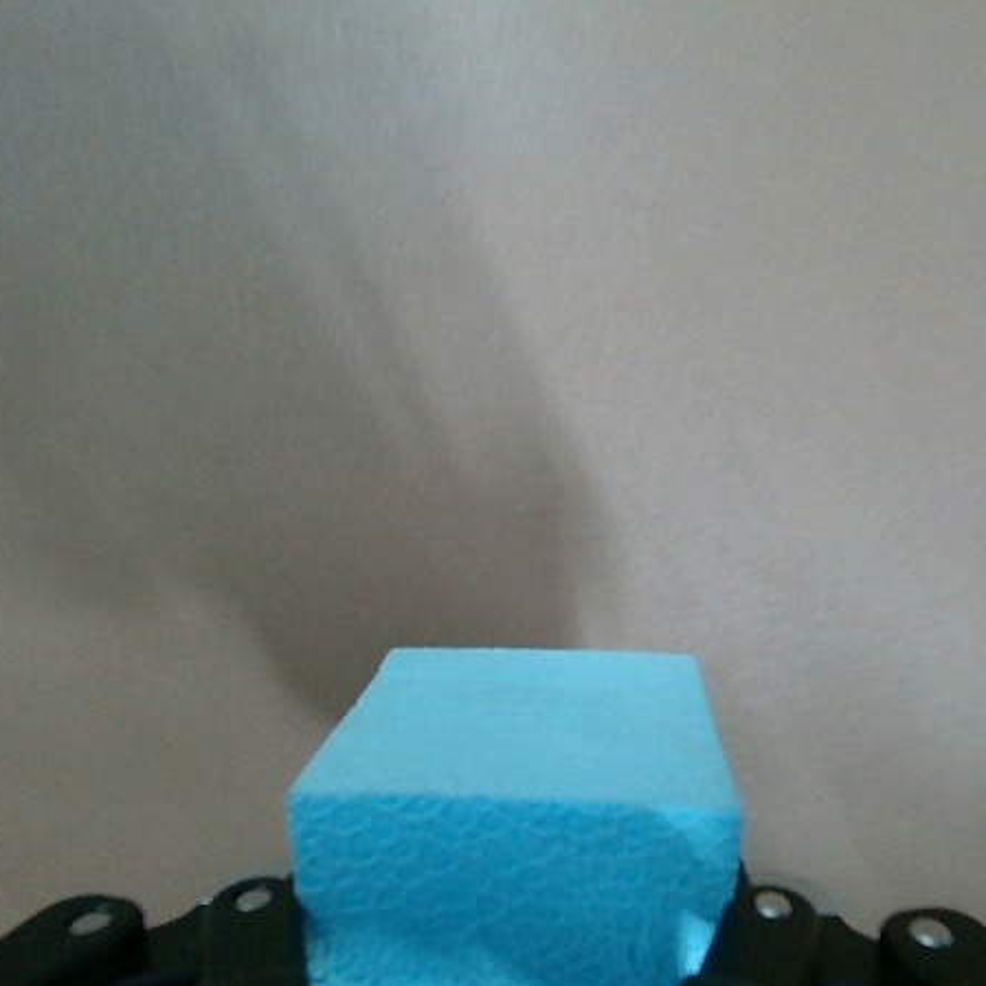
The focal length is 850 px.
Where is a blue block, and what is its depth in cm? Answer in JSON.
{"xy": [517, 824], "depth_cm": 10.6}
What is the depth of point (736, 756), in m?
0.230
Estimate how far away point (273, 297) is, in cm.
20.0
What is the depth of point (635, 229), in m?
0.204
